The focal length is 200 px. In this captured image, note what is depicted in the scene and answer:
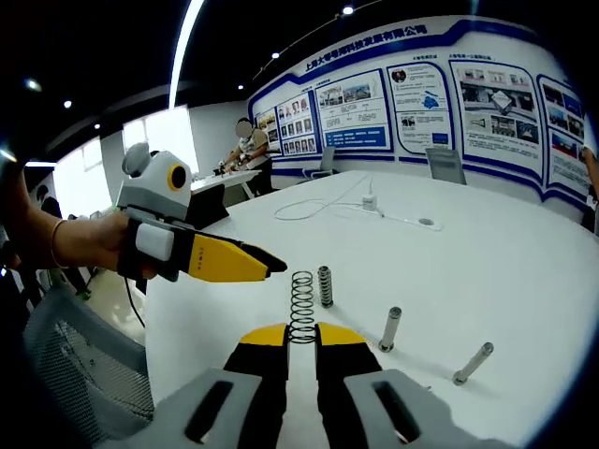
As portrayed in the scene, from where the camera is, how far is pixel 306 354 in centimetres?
17.9

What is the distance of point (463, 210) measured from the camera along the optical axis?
442mm

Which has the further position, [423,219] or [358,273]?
[423,219]

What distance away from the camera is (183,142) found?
3.43 metres

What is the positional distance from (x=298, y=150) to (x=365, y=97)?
1666 millimetres

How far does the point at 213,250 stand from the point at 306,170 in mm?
3209

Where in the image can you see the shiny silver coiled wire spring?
[301, 305]

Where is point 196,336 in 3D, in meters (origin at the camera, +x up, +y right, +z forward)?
(-0.139, -0.142, 0.206)

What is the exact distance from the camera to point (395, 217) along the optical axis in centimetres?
46.5

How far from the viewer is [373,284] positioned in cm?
26.3

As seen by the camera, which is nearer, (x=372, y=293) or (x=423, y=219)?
(x=372, y=293)

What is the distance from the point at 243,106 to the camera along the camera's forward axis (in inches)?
158.89

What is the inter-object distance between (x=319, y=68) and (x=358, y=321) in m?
3.19

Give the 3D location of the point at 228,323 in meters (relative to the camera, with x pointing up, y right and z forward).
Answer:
(-0.122, -0.099, 0.229)

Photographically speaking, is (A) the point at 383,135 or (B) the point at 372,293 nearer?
(B) the point at 372,293

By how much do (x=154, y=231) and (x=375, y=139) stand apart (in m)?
2.51

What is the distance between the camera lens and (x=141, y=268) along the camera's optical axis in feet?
0.48

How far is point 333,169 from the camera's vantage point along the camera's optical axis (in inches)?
114.11
